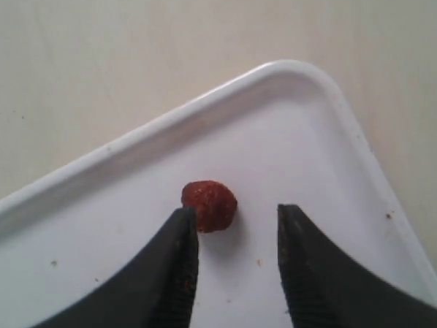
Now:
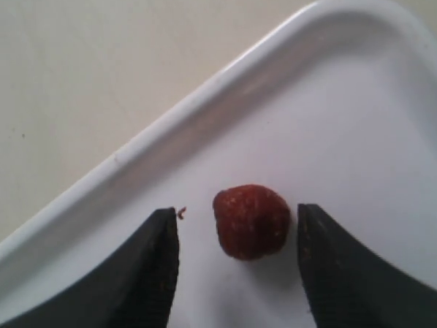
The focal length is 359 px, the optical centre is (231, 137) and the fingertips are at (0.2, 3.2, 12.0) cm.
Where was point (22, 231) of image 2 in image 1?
[21, 193]
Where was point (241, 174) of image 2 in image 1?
[204, 172]
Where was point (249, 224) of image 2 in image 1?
[210, 208]
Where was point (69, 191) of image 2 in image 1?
[66, 167]
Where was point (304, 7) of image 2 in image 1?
[264, 64]
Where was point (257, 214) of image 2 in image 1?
[216, 202]
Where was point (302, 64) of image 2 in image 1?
[258, 102]
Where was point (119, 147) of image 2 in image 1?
[111, 140]
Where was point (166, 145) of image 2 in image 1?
[151, 142]
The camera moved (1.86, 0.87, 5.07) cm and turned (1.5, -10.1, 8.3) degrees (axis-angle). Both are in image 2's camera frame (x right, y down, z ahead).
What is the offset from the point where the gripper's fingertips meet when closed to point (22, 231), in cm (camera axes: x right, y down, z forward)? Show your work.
Match in image 1: (21, 193)
Lens distortion: small
Corrected for the turn = (21, 193) rotated by (-1.5, 10.1, -8.3) degrees = (108, 221)
Shift in x = 108 - 22 = 86 px
Pixels from centre = 108 - 231 = -123 px
Depth = (focal length · move right - pixels from centre · move ahead) / shift = (359 · 1.86 - (-123) · 5.07) / 86 = (667.74 - (-623.61)) / 86 = 1291.35 / 86 = 15.0 cm
Right of the camera = (x - centre x) · depth / focal length = (22 - 231) · 15.0 / 359 = -8.7 cm
Down from the camera = (y - centre y) · depth / focal length = (231 - 137) · 15.0 / 359 = 3.9 cm
From the fingertips = (right, down, depth) - fingertips = (-8.7, 3.9, 15.0) - (0.2, 3.2, 12.0) = (-8.9, 0.7, 3.0) cm
Between the fingers? no
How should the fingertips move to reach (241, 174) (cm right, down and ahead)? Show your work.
Match in image 1: (204, 172)
Lens distortion: small
Corrected for the turn = (204, 172) rotated by (-1.5, 10.1, -8.3) degrees = (273, 181)
Shift in x = 273 - 241 = 32 px
Pixels from centre = 273 - 231 = 42 px
Depth = (focal length · move right - pixels from centre · move ahead) / shift = (359 · 1.86 - 42 · 5.07) / 32 = (667.74 - 212.94) / 32 = 454.8 / 32 = 14.2 cm
Right of the camera = (x - centre x) · depth / focal length = (241 - 231) · 14.2 / 359 = 0.4 cm
Down from the camera = (y - centre y) · depth / focal length = (174 - 137) · 14.2 / 359 = 1.5 cm
From the fingertips = (right, down, depth) - fingertips = (0.4, 1.5, 14.2) - (0.2, 3.2, 12.0) = (0.2, -1.7, 2.2) cm
Between the fingers? no
